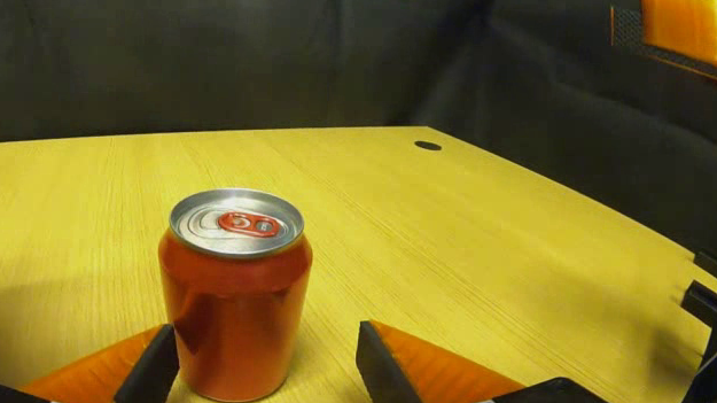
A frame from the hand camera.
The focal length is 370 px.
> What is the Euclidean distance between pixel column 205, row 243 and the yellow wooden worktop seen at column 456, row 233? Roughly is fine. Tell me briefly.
Around 0.28 m, point to point.
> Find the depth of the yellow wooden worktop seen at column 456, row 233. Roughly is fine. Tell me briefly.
Close to 0.34 m.
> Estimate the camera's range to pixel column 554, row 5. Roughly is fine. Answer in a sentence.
I'd say 0.72 m.
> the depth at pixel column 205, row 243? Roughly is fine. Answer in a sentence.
It's roughly 0.10 m from the lens.
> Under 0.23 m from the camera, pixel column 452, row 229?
no
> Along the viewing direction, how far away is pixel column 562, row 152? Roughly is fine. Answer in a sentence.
The camera is 0.71 m from pixel column 562, row 152.
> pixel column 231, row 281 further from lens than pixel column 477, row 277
no
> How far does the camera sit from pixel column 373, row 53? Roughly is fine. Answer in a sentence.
It's roughly 0.69 m from the lens.
